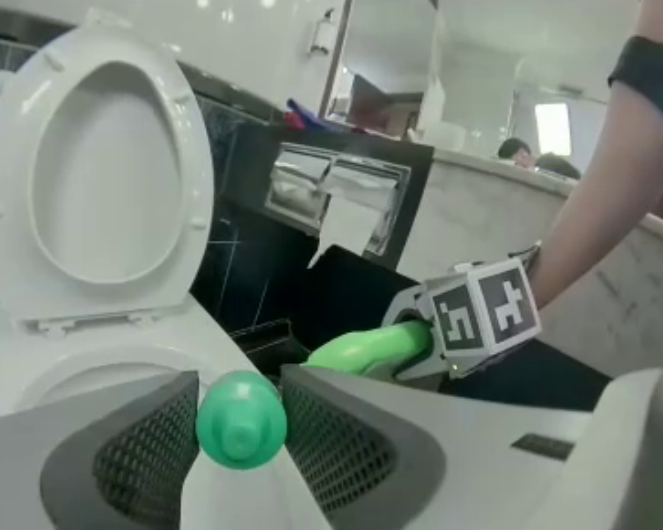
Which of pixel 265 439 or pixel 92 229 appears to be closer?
pixel 265 439

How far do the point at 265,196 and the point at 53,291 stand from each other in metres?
0.51

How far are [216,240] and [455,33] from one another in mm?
1660

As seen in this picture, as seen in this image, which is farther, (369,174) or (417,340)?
(369,174)

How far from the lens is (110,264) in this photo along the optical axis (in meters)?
0.32

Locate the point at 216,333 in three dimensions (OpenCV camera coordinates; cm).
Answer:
(-19.4, 12.5, 45.5)

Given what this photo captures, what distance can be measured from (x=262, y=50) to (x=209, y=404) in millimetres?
874

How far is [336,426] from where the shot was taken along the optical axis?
0.09m

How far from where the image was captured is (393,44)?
1023 mm

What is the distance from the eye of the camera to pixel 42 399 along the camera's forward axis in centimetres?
20.4

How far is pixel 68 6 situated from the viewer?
22.5cm

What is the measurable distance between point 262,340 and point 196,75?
39.96 inches

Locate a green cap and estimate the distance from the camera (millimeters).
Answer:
[242, 421], 94 millimeters

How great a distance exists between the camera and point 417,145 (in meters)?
0.47

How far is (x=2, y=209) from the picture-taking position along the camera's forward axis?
161 mm

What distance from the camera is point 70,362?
0.25 meters

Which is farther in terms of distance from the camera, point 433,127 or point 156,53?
point 433,127

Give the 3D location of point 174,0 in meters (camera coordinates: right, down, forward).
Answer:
(-0.305, -0.603, 0.391)
